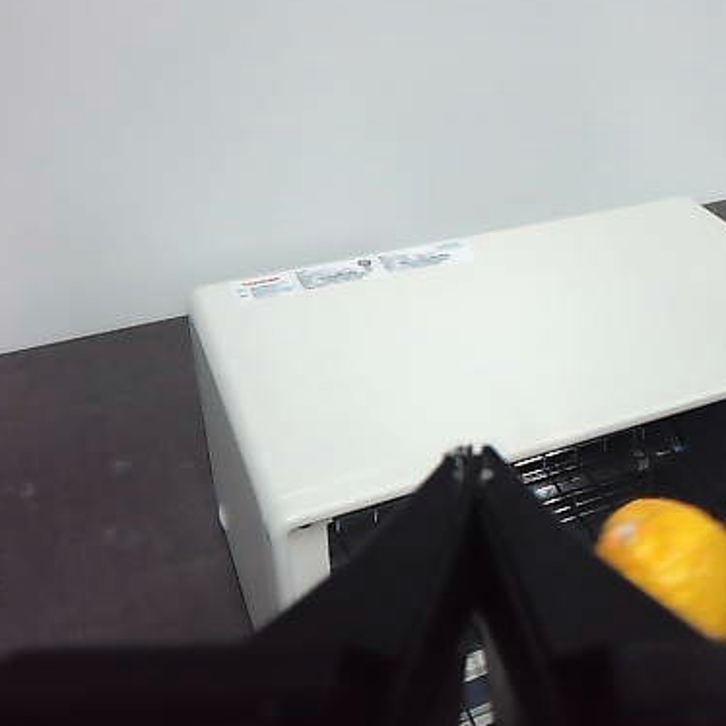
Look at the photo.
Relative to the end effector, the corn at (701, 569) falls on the right.
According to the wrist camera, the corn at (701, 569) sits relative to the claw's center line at 10.0cm down.
